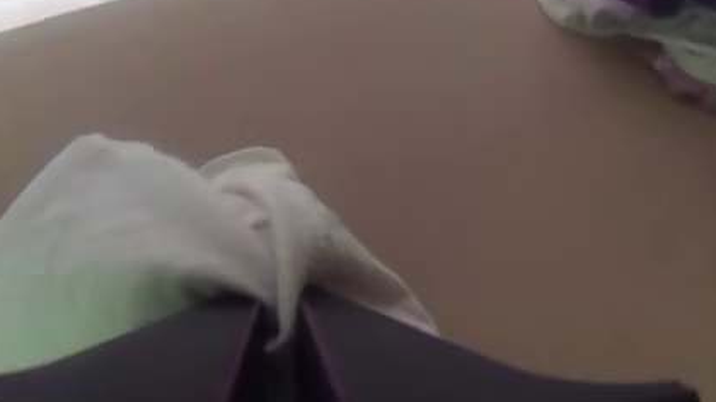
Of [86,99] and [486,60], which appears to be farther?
[486,60]

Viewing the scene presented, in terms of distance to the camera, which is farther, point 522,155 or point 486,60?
point 486,60

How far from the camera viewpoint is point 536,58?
23.28 inches

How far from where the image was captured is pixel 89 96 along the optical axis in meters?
0.430

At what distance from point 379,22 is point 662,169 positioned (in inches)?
12.84

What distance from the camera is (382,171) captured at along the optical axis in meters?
0.457

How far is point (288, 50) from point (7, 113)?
0.821ft

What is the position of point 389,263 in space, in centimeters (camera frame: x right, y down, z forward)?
(2.3, 4.4, 41.4)

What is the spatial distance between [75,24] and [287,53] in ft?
0.648

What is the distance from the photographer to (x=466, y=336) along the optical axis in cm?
39.4

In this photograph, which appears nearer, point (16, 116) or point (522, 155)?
point (16, 116)

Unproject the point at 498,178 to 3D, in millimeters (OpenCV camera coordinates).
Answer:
(118, -18, 482)

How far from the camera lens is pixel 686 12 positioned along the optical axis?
588 millimetres

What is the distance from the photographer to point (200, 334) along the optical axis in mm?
75

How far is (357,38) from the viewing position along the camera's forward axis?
54.0 cm

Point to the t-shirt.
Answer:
[98, 230]

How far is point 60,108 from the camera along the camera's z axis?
0.417 meters

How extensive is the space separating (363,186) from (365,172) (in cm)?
1.4
